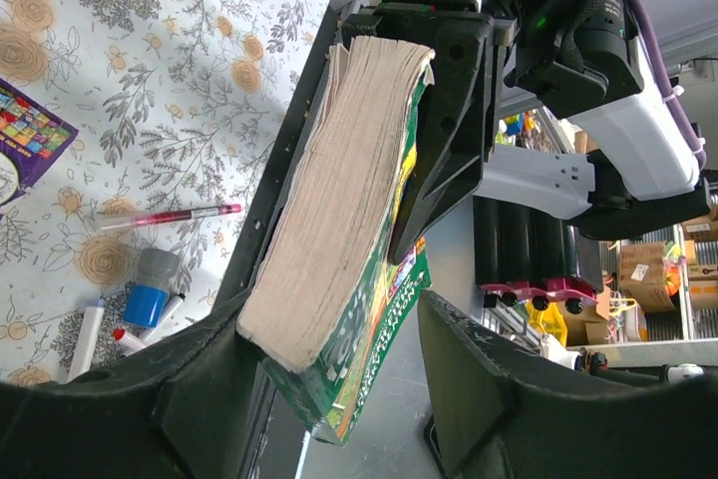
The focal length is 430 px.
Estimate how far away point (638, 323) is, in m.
3.192
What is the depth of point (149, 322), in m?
0.351
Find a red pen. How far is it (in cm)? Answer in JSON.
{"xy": [113, 222], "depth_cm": 35.7}
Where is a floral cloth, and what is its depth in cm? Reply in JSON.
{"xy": [166, 74], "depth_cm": 41.7}
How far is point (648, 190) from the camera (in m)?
0.412
